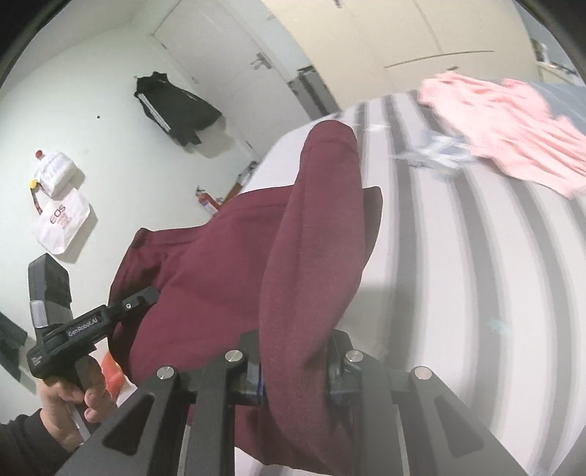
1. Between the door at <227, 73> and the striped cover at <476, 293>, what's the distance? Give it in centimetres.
242.7 cm
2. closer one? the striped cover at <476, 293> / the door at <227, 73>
The striped cover
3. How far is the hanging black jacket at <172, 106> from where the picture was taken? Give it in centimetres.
146.3 cm
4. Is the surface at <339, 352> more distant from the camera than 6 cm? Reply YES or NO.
YES
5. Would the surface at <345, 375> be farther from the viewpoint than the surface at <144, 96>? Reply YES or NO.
NO
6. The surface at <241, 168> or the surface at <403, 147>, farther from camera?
The surface at <241, 168>
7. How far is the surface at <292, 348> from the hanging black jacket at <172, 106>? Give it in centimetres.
220.6 cm
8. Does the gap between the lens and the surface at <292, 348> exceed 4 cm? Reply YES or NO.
YES
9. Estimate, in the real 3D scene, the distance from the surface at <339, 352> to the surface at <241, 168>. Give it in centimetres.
250.8 cm
